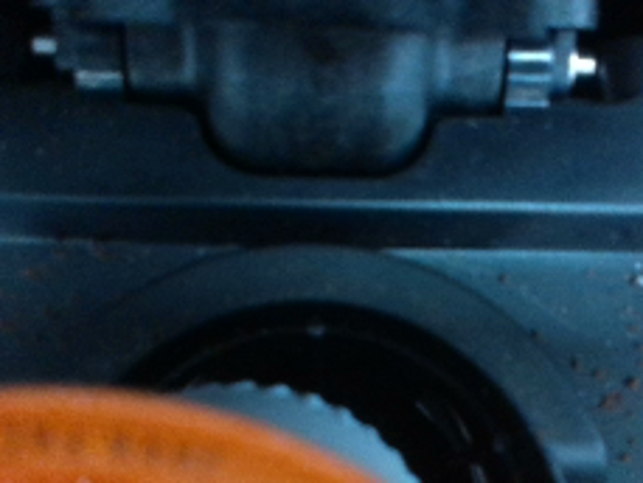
What depth does the camera see pixel x=546, y=461 at? Answer in a sentence.
=> The z-distance from the camera to pixel x=546, y=461 is 0.079 meters.
Let me check the distance from pixel x=433, y=228 to pixel x=99, y=32. Answer in a sentence.
=> Measured point to point, pixel x=433, y=228 and pixel x=99, y=32 are 0.038 meters apart.
Give the 3D distance separating pixel x=546, y=461 and pixel x=616, y=183. Answer in a sentence.
=> A straight line from pixel x=546, y=461 to pixel x=616, y=183 would be 0.029 meters long.
depth from camera for pixel x=616, y=183
Answer in a sentence.
=> The depth of pixel x=616, y=183 is 0.085 meters.
Estimate the distance that separates pixel x=296, y=245 and pixel x=119, y=40. Answer in a sentence.
=> The segment joining pixel x=296, y=245 and pixel x=119, y=40 has a length of 0.026 meters.
distance camera pixel x=99, y=32
Answer in a sentence.
=> From the viewpoint of this photo, pixel x=99, y=32 is 0.086 meters away.
